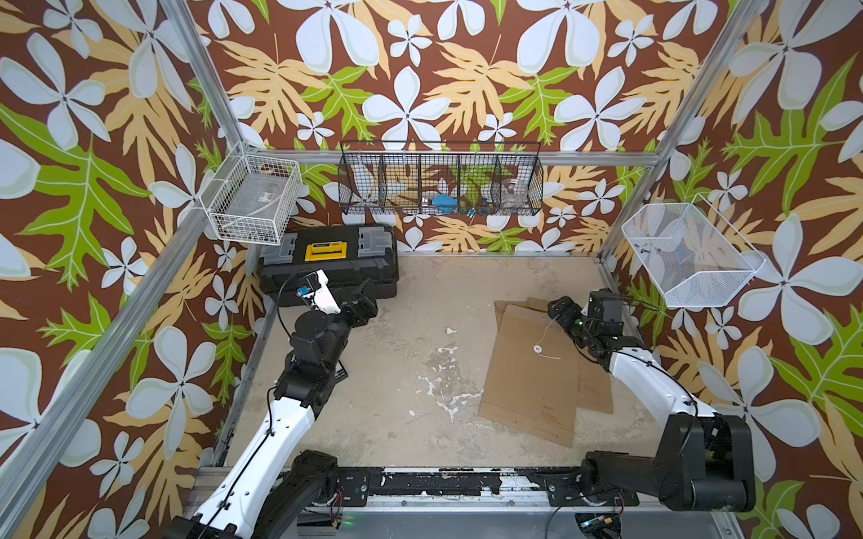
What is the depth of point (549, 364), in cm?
94.6
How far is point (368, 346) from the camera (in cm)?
98.8
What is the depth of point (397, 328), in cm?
103.5
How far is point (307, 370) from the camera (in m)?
0.587
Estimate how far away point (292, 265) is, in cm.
95.4
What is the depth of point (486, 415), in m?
0.865
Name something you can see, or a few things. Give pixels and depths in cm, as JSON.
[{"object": "white mesh basket", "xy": [673, 240], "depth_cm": 90.5}]
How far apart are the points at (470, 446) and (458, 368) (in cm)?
20.6
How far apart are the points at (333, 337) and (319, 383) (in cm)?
7.9
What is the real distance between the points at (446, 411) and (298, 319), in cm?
49.4
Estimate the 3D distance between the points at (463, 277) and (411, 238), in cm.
24.4
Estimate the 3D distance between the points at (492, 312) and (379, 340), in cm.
37.3
